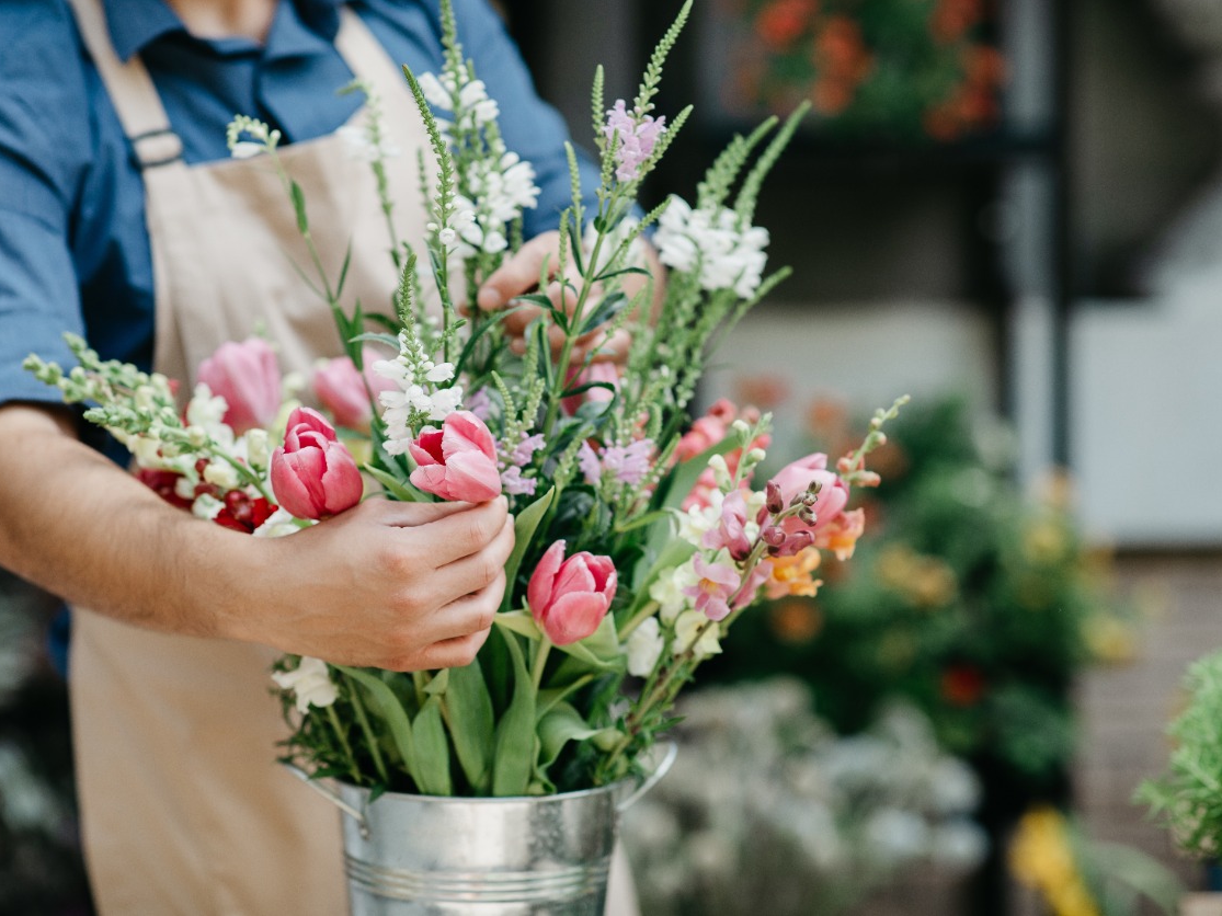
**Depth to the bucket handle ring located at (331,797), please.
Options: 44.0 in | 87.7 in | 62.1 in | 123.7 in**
44.0 in

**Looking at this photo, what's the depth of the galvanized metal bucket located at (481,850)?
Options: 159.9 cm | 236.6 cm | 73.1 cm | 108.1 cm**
108.1 cm

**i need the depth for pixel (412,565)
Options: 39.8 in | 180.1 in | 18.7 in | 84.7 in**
39.8 in

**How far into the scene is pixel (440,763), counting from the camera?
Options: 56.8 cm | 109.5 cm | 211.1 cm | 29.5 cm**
109.5 cm

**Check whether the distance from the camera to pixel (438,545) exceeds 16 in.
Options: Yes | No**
Yes

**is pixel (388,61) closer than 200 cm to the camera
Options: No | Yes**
Yes

